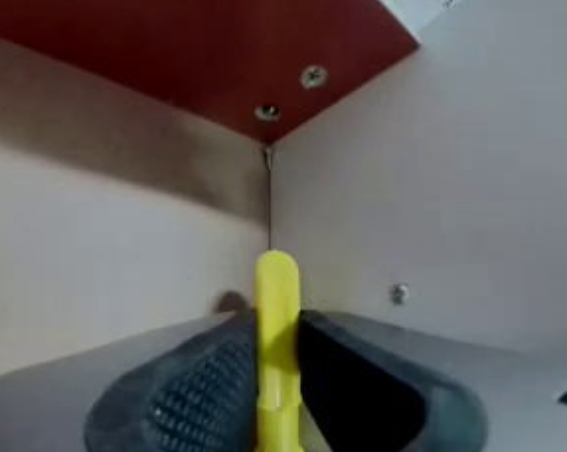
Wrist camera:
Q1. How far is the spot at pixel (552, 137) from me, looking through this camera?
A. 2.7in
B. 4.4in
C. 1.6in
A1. A

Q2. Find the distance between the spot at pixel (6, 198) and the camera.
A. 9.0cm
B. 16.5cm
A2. A

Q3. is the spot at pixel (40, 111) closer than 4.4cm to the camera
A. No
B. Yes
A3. A

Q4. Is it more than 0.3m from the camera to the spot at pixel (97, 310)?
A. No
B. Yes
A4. A

